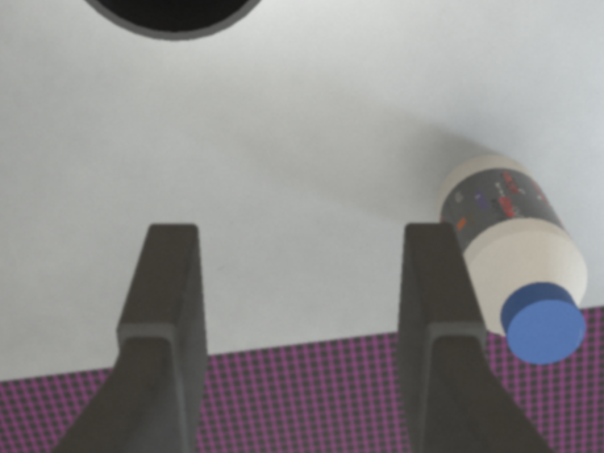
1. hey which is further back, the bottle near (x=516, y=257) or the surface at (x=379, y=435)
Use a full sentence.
Of the bottle near (x=516, y=257) and the surface at (x=379, y=435), the more remote from the camera is the surface at (x=379, y=435).
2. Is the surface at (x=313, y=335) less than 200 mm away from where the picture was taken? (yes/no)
no
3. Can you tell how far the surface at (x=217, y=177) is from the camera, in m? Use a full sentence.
From the lens, the surface at (x=217, y=177) is about 0.410 m away.
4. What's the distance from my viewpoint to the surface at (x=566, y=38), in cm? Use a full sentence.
Looking through the camera, the surface at (x=566, y=38) is about 37.9 cm away.
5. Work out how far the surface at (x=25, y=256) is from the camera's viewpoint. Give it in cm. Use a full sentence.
Seen from the camera, the surface at (x=25, y=256) lies at a depth of 43.1 cm.
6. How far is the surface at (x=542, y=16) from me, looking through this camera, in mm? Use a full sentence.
The surface at (x=542, y=16) appears at a camera distance of 374 mm.
